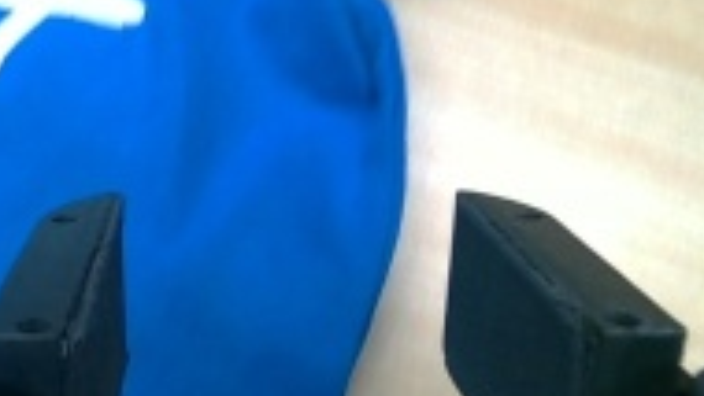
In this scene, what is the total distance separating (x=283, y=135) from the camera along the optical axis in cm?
17.9

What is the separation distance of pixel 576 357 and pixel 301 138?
0.372 feet

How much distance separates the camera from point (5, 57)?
6.95 inches

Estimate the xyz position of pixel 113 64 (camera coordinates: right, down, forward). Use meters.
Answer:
(-0.055, -0.031, 0.180)

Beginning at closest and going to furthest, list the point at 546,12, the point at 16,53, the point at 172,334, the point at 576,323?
the point at 576,323
the point at 172,334
the point at 16,53
the point at 546,12

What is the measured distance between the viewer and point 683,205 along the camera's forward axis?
0.19 meters

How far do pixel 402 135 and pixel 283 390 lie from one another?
0.06m

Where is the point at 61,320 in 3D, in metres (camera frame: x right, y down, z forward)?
(-0.026, 0.011, 0.069)

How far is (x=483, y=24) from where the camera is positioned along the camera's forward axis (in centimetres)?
20.1

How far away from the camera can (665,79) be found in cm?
20.1

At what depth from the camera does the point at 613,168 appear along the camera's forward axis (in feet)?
0.62

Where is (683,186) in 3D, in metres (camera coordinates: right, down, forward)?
(0.071, -0.002, 0.190)

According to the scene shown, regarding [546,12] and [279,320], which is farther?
[546,12]

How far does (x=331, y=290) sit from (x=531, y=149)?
57 millimetres

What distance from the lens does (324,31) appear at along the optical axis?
0.19m

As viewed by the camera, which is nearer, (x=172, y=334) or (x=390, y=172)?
(x=172, y=334)

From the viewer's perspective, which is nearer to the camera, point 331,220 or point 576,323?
point 576,323

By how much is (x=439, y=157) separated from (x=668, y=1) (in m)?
0.07

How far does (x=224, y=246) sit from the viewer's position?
0.17 metres

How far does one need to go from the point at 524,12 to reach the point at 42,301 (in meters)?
0.16

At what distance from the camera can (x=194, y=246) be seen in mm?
165

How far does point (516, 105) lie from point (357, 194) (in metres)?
0.04

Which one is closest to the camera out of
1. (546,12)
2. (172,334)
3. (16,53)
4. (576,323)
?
(576,323)
